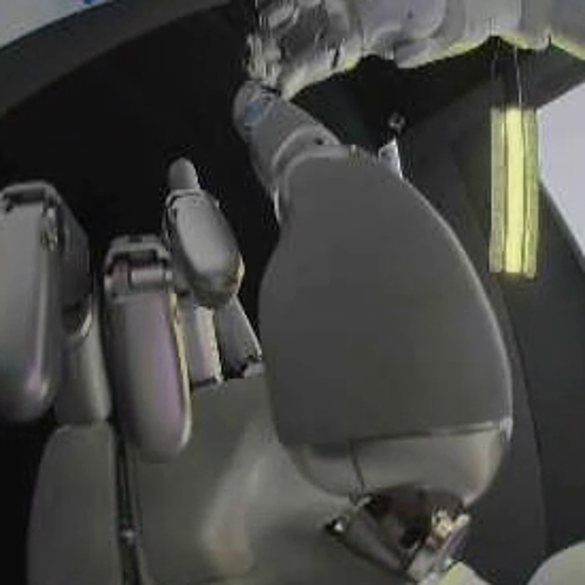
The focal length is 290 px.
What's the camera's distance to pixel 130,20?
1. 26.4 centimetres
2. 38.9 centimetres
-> 1
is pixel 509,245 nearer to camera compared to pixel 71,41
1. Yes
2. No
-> 2
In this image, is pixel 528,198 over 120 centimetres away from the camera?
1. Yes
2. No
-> 2
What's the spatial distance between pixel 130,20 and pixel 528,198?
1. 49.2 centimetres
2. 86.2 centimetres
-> 2
